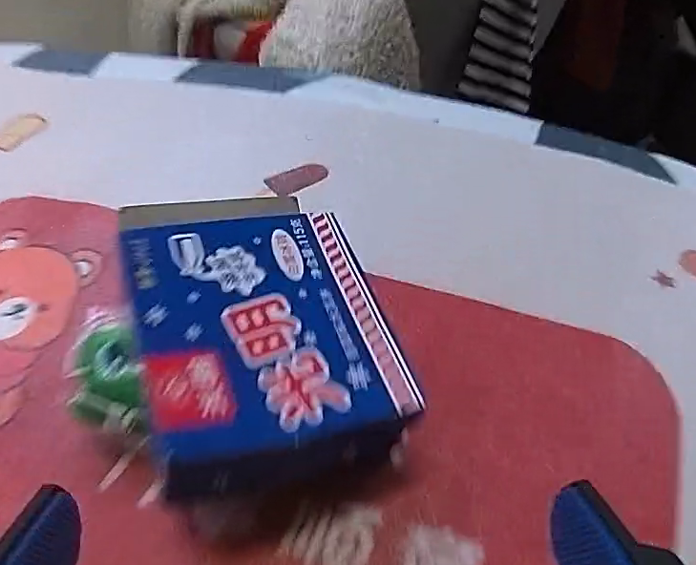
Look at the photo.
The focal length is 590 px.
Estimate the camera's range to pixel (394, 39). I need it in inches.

around 19.4 inches

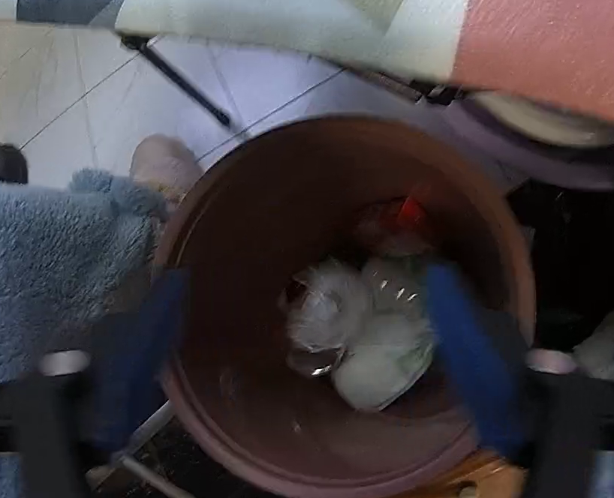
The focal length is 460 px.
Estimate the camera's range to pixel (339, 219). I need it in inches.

around 17.8 inches

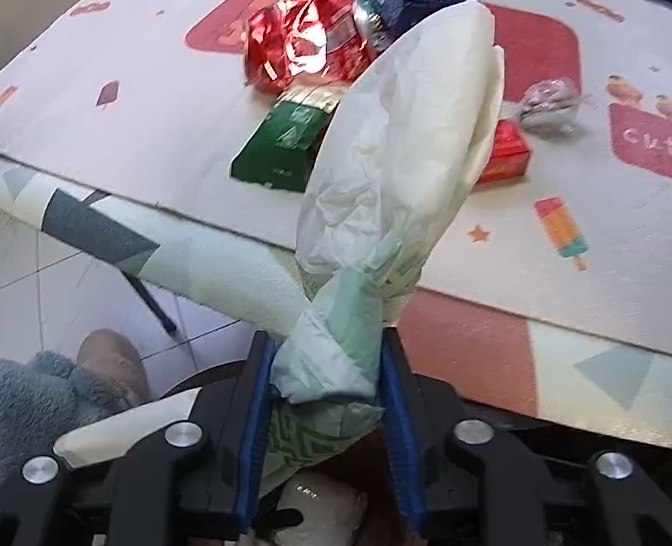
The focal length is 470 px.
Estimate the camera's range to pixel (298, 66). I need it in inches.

around 12.6 inches

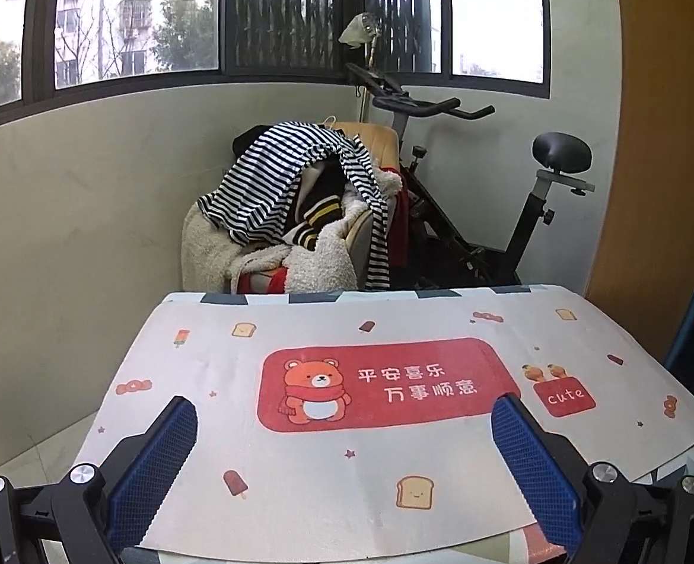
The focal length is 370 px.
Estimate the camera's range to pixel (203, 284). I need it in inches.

around 40.7 inches

